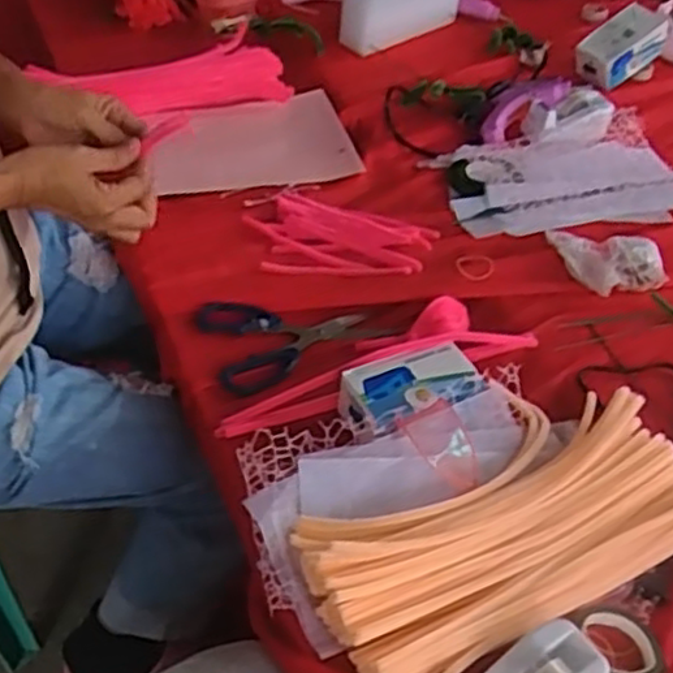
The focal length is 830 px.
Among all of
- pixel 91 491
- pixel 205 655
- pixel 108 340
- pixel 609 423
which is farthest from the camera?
pixel 108 340

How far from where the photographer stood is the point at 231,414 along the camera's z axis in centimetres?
67.9

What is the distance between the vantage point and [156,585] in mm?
848

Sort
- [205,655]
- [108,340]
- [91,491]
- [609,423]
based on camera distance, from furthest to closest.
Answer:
[108,340] > [91,491] > [609,423] > [205,655]

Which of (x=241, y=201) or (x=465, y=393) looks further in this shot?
(x=241, y=201)

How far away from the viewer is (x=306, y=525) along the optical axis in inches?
22.68

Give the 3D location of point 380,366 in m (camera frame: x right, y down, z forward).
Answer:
(0.037, 0.026, 0.693)

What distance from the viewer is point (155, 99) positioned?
1015 millimetres

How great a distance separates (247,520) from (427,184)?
1.611 ft

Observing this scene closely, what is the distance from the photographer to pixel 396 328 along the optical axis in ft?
2.570

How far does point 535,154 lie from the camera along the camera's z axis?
983mm

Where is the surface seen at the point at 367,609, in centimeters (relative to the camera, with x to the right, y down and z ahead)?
(2.0, 18.0, 53.1)

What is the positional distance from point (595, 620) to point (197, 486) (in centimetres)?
36.5

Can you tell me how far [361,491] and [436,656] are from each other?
0.138 metres

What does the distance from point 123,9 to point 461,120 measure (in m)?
0.470

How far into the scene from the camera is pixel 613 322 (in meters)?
0.794

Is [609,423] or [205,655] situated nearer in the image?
[205,655]

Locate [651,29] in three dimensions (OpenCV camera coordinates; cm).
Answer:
(41.3, -39.9, 111.8)

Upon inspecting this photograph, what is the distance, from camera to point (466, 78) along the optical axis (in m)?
1.112

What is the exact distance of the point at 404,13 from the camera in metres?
1.136

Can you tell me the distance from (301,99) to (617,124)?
15.23 inches

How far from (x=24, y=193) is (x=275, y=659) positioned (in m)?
0.404

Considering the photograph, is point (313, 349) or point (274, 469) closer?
point (274, 469)
